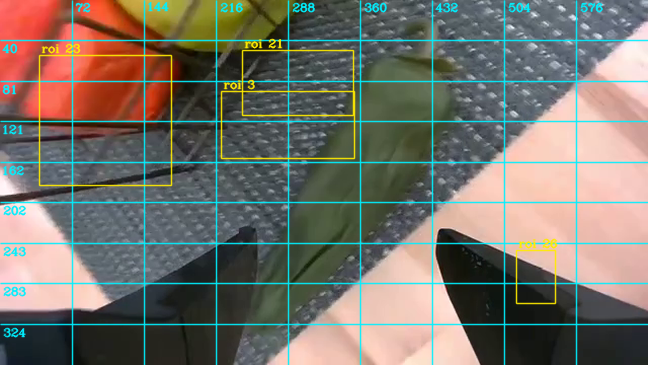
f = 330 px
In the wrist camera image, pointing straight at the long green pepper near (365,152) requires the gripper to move up.
